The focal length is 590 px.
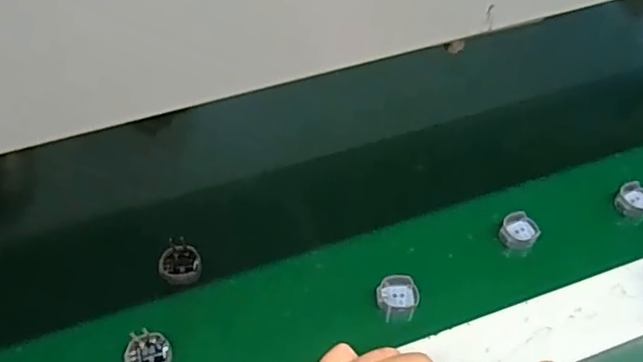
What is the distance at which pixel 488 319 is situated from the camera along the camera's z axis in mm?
404

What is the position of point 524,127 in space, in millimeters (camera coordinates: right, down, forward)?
(335, -88, 972)

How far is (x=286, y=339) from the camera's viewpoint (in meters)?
0.413

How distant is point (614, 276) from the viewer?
425mm

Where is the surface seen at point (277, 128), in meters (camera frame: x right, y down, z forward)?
(-0.062, -0.074, 0.829)

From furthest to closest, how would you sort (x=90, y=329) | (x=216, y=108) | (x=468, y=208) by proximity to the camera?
(x=216, y=108) → (x=468, y=208) → (x=90, y=329)

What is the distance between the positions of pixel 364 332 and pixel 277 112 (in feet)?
1.518

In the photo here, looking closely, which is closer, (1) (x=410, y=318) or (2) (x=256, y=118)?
(1) (x=410, y=318)

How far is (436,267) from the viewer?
439mm

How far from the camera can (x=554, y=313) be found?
1.333ft

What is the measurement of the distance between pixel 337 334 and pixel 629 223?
10.02 inches

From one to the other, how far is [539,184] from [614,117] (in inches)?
23.74

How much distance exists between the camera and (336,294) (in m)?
0.420

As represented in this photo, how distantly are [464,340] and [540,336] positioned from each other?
51mm

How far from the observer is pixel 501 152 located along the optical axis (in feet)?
3.227

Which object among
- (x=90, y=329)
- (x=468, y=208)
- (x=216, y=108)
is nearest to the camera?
(x=90, y=329)

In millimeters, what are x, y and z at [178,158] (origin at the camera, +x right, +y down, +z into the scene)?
(-188, -29, 777)

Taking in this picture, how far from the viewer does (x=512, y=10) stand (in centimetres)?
20.4

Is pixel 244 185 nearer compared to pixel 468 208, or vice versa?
pixel 468 208

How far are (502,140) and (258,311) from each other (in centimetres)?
67.4

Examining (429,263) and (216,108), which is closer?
(429,263)

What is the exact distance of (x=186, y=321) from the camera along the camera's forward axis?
0.410m

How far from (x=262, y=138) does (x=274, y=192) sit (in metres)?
0.094
